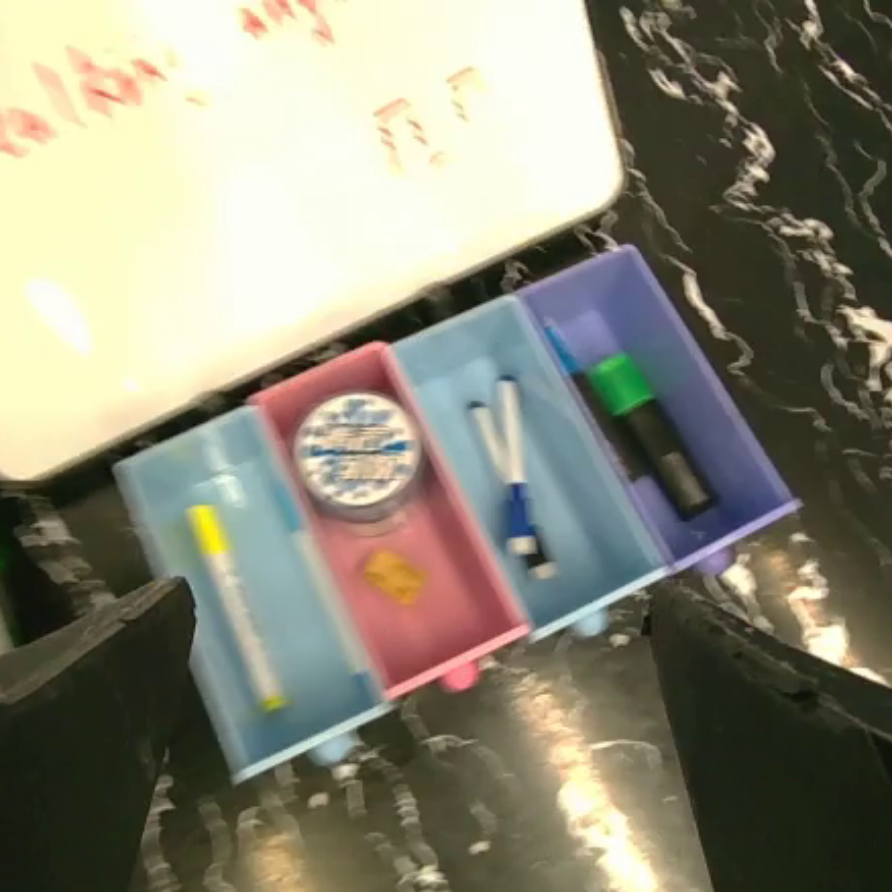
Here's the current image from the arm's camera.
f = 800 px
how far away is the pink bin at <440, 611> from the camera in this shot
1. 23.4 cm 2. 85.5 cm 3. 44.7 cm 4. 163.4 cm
3. 44.7 cm
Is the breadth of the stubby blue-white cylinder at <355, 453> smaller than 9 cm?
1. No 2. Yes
2. Yes
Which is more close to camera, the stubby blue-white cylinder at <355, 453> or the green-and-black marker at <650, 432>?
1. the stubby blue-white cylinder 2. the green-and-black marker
1. the stubby blue-white cylinder
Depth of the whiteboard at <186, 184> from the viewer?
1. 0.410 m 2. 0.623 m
1. 0.410 m
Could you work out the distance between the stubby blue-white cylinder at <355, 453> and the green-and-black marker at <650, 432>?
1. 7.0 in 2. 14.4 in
1. 7.0 in
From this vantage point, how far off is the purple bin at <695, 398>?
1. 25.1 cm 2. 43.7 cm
2. 43.7 cm
